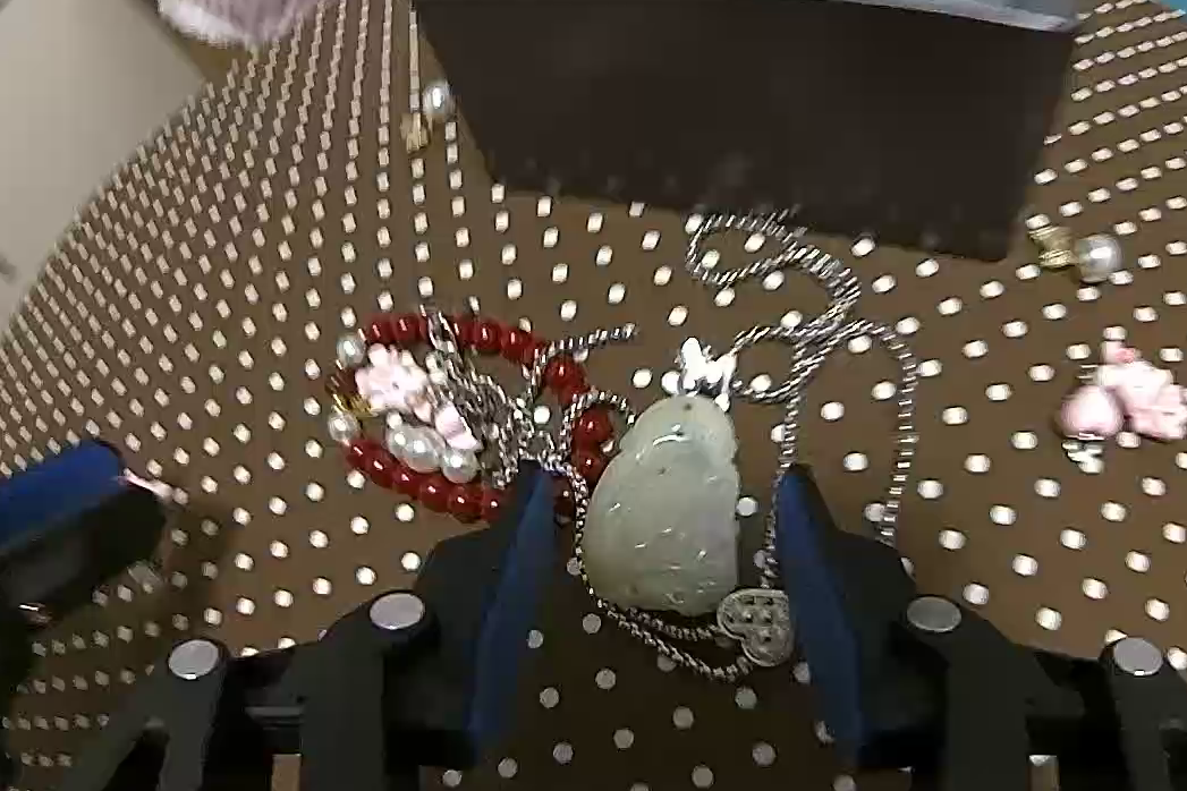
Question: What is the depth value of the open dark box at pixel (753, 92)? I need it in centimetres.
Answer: 13.6 centimetres

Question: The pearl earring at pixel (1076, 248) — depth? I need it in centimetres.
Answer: 14.9 centimetres

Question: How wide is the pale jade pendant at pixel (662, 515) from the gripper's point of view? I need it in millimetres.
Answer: 28 millimetres

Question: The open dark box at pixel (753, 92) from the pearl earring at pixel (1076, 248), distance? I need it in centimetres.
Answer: 8.9 centimetres

